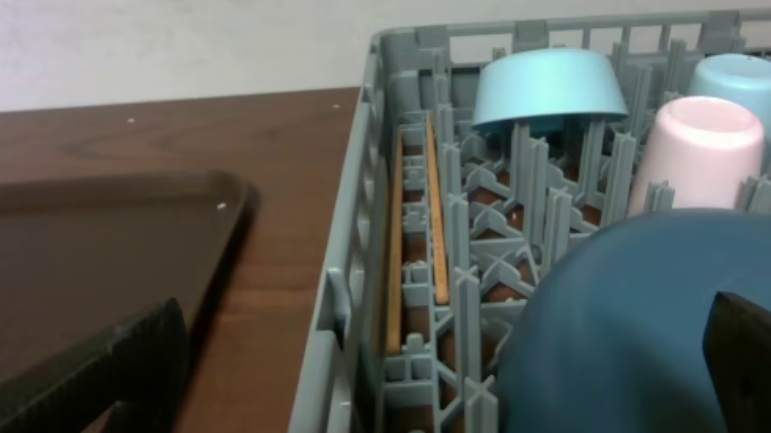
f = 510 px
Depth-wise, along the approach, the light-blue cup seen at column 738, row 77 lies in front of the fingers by 25 centimeters.
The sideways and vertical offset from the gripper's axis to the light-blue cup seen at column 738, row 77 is 19 centimeters to the right and 2 centimeters down.
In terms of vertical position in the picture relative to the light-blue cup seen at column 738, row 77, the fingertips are further down.
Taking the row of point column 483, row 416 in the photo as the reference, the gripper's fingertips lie above it.
